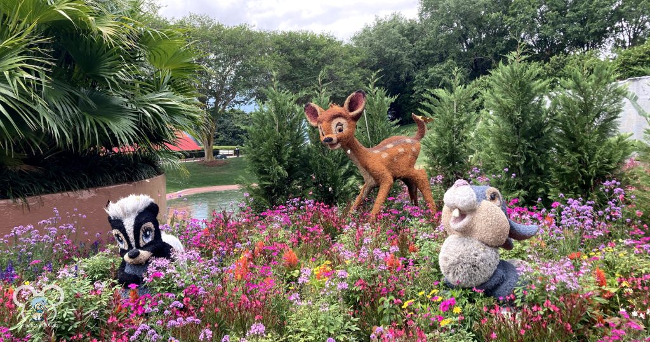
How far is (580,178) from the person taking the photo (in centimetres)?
554

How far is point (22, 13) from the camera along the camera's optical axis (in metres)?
5.08

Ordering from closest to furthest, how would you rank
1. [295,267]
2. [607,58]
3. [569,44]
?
[295,267] < [607,58] < [569,44]

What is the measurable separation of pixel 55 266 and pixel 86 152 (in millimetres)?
2508

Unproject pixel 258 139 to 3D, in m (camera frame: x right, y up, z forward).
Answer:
(-1.32, 0.63, 7.78)

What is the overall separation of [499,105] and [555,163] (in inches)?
47.6

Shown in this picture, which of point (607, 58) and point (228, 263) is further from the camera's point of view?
point (607, 58)

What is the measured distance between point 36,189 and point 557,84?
777 centimetres

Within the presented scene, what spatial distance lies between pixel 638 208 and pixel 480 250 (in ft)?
9.48

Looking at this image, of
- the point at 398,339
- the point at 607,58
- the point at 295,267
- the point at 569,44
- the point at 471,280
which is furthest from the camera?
the point at 569,44

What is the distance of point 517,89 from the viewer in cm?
608

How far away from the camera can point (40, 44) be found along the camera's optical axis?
231 inches

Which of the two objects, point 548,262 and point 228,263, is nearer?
point 548,262

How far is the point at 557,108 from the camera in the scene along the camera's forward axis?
237 inches

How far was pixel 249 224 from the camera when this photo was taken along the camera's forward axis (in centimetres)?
622

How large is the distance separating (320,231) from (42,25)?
192 inches

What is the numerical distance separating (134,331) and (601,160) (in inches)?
237

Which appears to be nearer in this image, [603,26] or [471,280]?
[471,280]

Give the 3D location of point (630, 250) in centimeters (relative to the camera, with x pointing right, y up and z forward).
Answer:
(302, -79, 387)

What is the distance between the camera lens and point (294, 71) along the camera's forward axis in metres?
26.8

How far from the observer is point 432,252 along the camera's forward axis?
161 inches

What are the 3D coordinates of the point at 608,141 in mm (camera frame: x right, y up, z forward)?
(3958, 412, 5453)

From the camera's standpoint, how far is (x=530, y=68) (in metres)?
6.04
